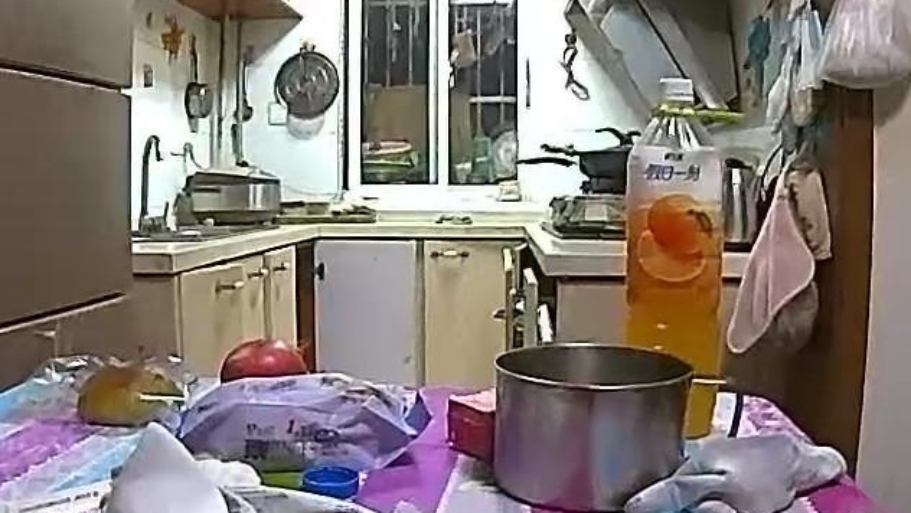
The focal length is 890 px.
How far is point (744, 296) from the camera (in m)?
1.670
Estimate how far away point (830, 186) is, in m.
1.562
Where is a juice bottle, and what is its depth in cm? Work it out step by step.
Pixel: (673, 291)
Endpoints: (626, 258), (721, 258)
Size in the image = 721 − 626 = 95 px
Real size ≈ 7.9 cm
Distance = focal length × real size / size in the image = 890 × 7.9 / 95 = 74.0 cm
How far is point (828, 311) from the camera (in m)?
1.575
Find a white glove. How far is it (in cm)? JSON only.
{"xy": [730, 480], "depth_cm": 53.4}
